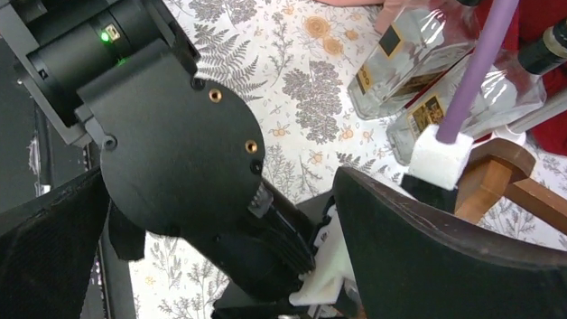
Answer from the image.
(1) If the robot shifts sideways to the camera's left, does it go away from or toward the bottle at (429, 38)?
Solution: away from
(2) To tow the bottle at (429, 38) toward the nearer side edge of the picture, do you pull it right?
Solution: yes
